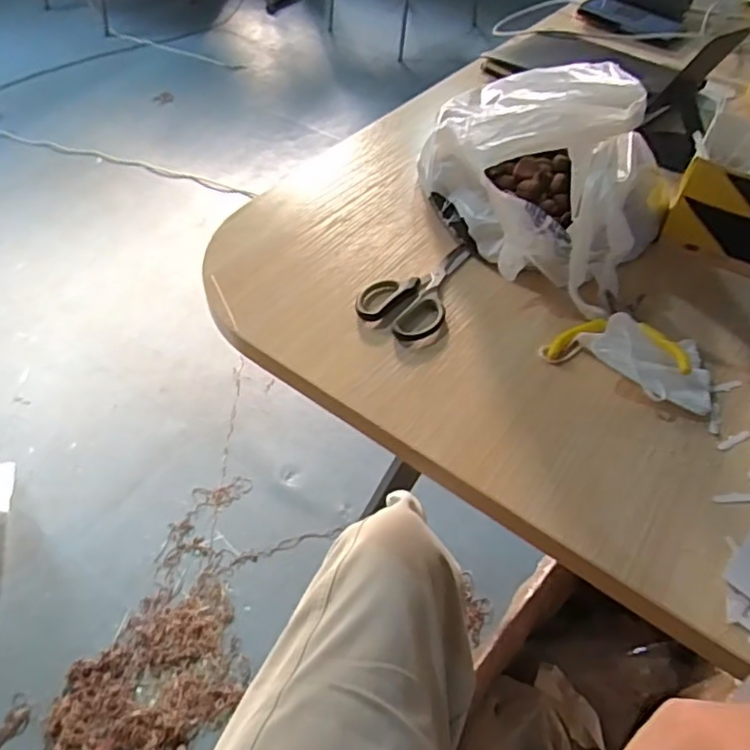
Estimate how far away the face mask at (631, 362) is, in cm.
49.9
